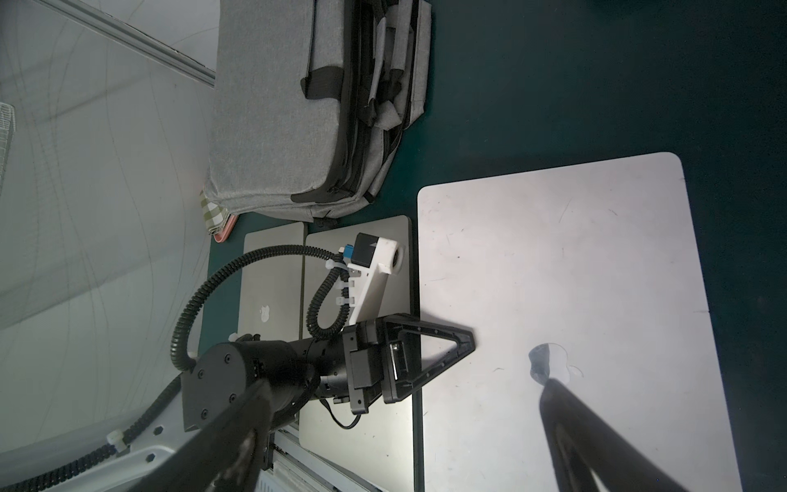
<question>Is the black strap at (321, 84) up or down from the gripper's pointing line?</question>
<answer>up</answer>
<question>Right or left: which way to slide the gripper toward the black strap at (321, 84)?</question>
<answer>left</answer>
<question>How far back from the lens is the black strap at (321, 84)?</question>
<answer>0.350 m</answer>
